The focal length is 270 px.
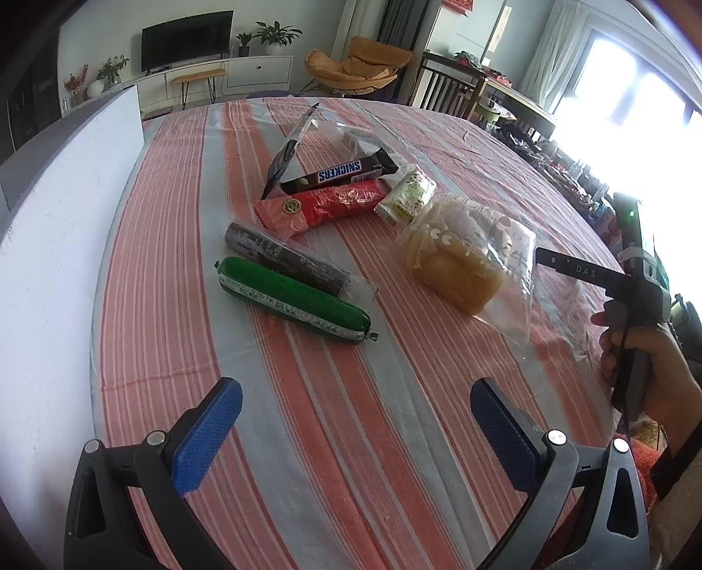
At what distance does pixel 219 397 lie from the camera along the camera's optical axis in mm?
86

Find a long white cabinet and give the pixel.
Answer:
(246,73)

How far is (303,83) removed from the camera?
191.7 cm

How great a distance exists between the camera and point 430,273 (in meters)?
0.176

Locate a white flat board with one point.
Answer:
(66,228)

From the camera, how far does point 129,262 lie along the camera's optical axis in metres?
0.145

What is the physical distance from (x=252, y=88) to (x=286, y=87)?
1.086 feet

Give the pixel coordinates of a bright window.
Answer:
(635,88)

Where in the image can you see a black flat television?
(187,39)

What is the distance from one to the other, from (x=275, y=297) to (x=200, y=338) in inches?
1.97

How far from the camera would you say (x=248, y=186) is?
0.700 ft

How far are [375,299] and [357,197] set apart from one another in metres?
0.083

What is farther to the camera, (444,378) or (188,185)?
(188,185)

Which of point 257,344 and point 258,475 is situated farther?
point 257,344

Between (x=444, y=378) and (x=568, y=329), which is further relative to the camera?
(x=568, y=329)

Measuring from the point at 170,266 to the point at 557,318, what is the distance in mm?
327

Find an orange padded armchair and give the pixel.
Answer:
(355, 65)

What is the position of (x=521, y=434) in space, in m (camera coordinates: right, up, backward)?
(0.050, -0.040, -0.063)

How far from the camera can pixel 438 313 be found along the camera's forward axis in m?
0.177

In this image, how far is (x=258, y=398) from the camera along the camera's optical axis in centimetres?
12.3

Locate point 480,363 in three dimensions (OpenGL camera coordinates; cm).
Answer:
(8.3, -4.1, -16.2)

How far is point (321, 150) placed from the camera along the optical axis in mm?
274
